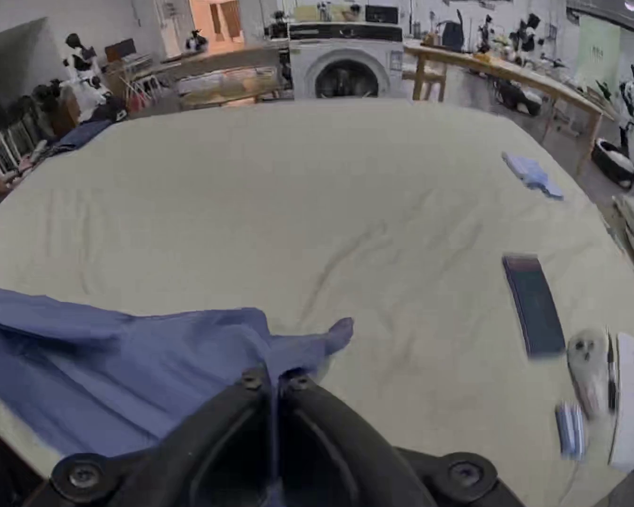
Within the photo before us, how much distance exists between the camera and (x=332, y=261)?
369 mm

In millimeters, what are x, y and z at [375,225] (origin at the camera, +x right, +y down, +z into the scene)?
(93, -44, 416)

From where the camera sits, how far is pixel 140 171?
55.5 cm

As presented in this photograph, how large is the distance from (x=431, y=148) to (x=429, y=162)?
0.258 feet

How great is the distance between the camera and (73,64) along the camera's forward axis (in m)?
1.846

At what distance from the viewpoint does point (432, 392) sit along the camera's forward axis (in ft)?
0.825

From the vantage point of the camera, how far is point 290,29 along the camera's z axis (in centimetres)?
104.2

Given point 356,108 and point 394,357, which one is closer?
point 394,357

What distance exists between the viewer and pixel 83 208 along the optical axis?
0.459 metres

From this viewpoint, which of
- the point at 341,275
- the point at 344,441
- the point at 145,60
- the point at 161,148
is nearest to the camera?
the point at 344,441

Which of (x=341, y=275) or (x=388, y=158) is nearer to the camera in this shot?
(x=341, y=275)

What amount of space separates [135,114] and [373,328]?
435.9 cm

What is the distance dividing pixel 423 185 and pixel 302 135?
13.14 inches

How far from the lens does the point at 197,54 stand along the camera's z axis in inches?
51.90

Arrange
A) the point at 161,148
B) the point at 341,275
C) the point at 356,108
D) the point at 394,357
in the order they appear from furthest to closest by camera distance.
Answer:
the point at 356,108, the point at 161,148, the point at 341,275, the point at 394,357

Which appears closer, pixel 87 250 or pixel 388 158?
pixel 87 250

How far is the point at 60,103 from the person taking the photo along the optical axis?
2.473m

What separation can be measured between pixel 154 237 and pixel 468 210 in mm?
558

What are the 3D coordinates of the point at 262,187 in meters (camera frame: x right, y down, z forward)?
(-0.100, -0.124, 0.487)

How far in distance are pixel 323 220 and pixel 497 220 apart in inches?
12.64

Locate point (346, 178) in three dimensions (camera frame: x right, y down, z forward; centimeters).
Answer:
(6.0, -14.1, 50.1)

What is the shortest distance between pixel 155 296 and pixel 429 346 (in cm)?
36.0

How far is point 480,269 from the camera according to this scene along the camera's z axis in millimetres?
355
